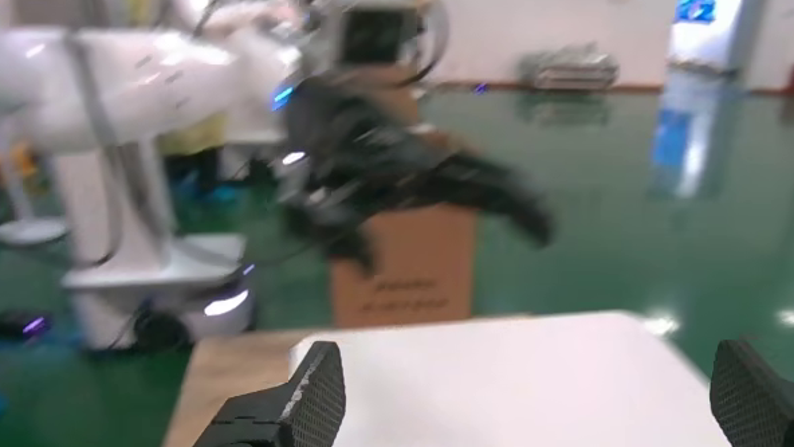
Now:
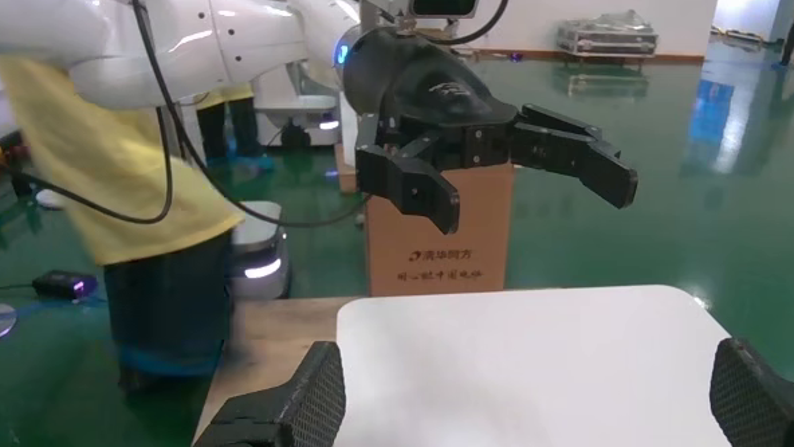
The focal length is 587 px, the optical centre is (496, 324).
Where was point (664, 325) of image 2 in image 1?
[625, 350]
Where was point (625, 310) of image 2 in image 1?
[586, 337]
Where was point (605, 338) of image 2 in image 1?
[567, 366]
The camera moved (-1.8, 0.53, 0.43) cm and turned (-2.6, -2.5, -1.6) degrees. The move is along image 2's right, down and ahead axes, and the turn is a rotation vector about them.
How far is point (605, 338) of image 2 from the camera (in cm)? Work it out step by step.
In image 1: (567, 366)
Lens distortion: small
Corrected for the turn = (567, 366) rotated by (2.6, 2.5, 1.6) degrees = (592, 342)
Parallax in x = 592 - 605 = -13 px
Pixels from centre = 592 - 496 = 96 px
Depth = (focal length * move right - pixels from centre * move ahead) / parallax = (587 * (-1.8) - 96 * 0.43) / (-13) = (-1056.6 - 41.28) / (-13) = -1097.88 / (-13) = 84.5 cm
